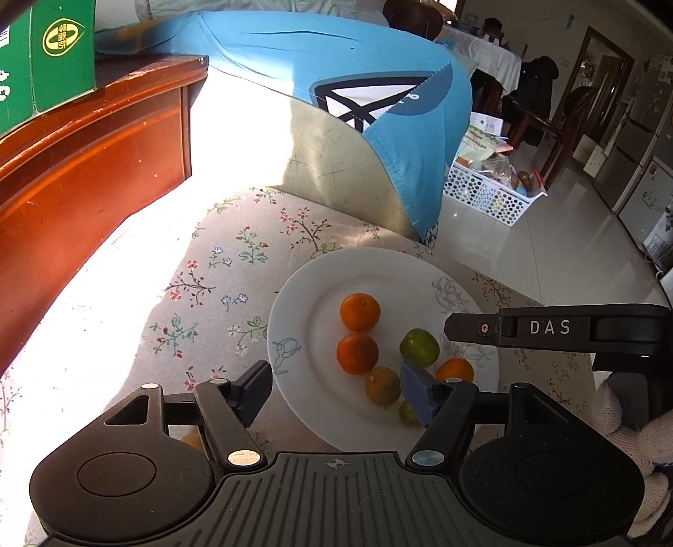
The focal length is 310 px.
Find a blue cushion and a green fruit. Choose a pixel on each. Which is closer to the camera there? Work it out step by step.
Blue cushion: at (337, 105), depth ≈ 27.0 cm
Green fruit: at (419, 347), depth ≈ 23.3 cm
Comparison: 23.3 < 27.0
Answer: green fruit
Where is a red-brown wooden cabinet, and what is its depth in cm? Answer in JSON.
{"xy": [84, 177], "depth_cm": 20.8}
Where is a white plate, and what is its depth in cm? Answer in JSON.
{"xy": [295, 337], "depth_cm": 23.9}
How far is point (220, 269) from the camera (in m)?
0.278
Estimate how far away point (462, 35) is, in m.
1.501
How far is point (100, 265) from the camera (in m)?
0.251
